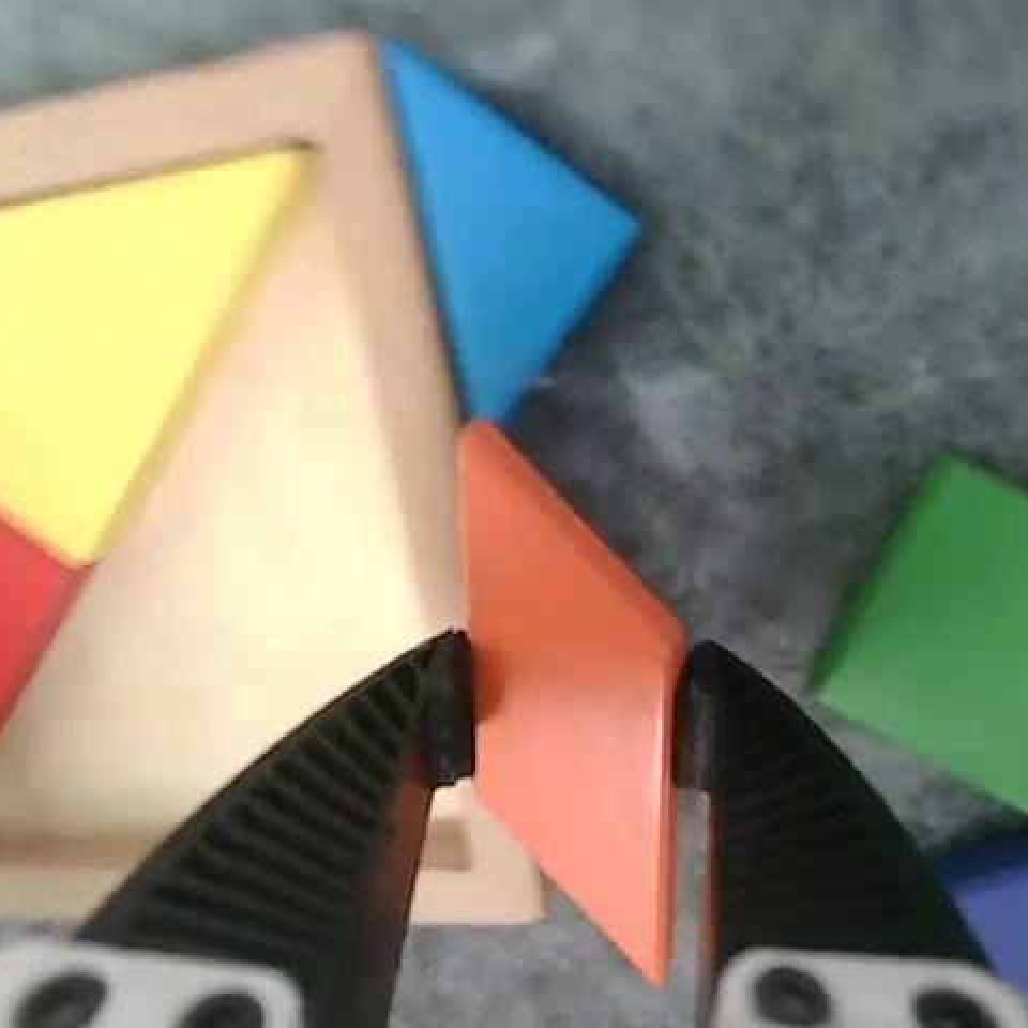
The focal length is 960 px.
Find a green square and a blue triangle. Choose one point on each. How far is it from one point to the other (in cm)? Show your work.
Green square: pixel (1011, 641), depth ≈ 12.0 cm
Blue triangle: pixel (497, 236), depth ≈ 11.7 cm
Difference in the image plane ≈ 8.0 cm
Depth difference = 12.0 - 11.7 = 0.3 cm
Total distance = sqrt(difference in the image plane^2 + depth difference^2) = sqrt(8.0^2 + 0.3^2) = 8.0 cm
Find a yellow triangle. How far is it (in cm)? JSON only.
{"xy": [46, 322], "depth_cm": 13.4}
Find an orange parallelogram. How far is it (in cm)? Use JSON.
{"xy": [572, 684], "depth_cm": 11.4}
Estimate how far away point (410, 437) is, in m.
0.127
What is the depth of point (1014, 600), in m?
0.118
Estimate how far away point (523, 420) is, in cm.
13.3
